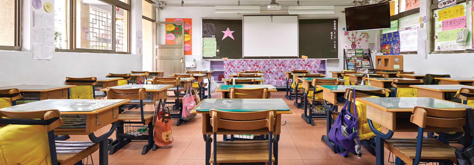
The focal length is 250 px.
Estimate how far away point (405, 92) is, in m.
3.680
